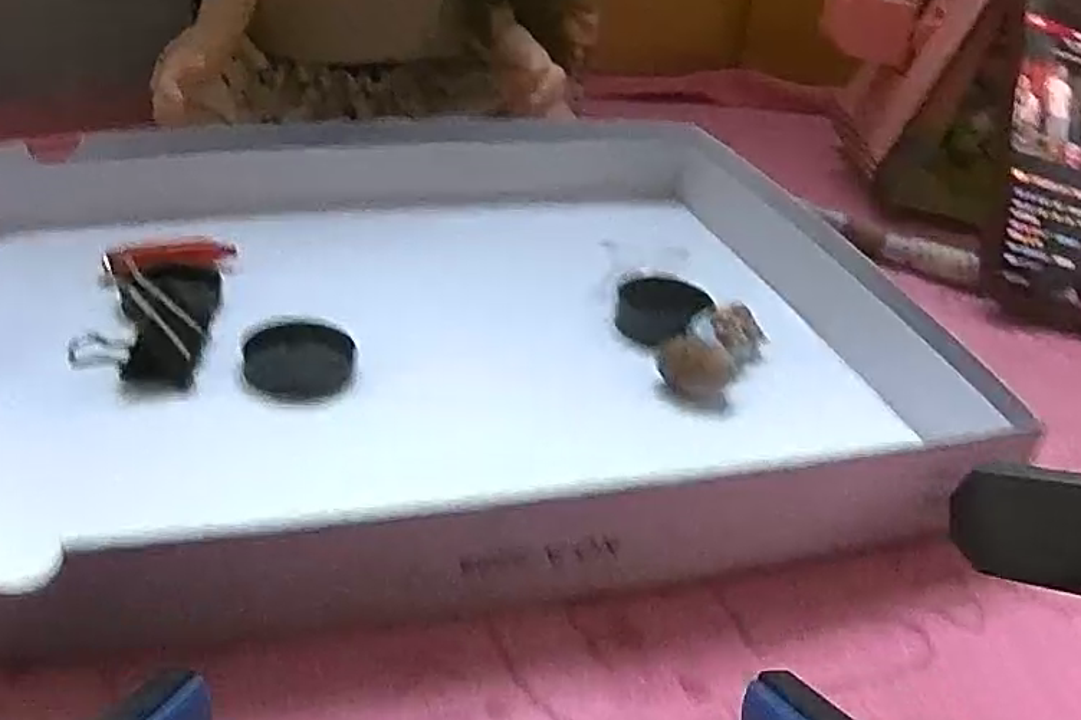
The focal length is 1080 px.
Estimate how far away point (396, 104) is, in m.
0.47
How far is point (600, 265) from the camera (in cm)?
39.7
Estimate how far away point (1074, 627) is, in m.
0.26
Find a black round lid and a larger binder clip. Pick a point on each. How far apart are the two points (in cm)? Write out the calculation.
Black round lid: pixel (299, 360), depth ≈ 31.3 cm
Larger binder clip: pixel (160, 342), depth ≈ 29.6 cm
Offset in the image plane ≈ 3.8 cm
Depth offset = 31.3 - 29.6 = 1.7 cm
Distance = √(offset in the image plane² + depth offset²) = √(3.8² + 1.7²) = 4.2 cm
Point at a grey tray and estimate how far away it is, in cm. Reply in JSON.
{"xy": [433, 565], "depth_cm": 22.6}
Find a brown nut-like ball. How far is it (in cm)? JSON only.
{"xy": [699, 374], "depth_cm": 32.3}
